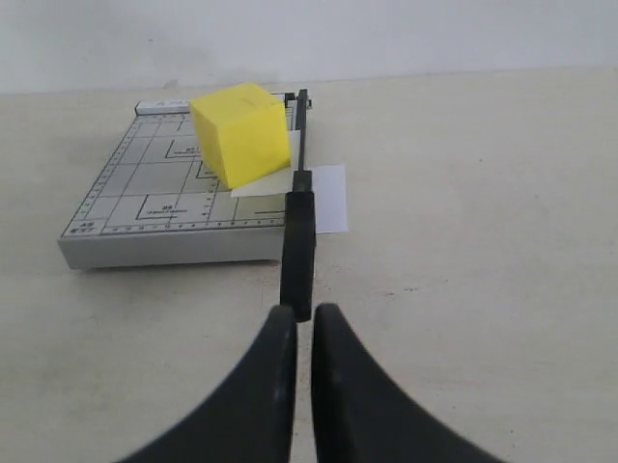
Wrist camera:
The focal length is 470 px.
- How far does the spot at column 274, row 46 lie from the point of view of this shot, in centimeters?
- About 63.9 cm from the camera.
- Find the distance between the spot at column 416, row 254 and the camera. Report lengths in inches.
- It's 15.0 in away.
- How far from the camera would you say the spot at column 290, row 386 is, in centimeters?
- 8.8 cm from the camera.
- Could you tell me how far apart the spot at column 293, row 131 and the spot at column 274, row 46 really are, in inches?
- Around 8.7 in.
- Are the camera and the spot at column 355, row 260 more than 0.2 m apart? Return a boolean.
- True
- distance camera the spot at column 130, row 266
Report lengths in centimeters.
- Around 39.1 cm.
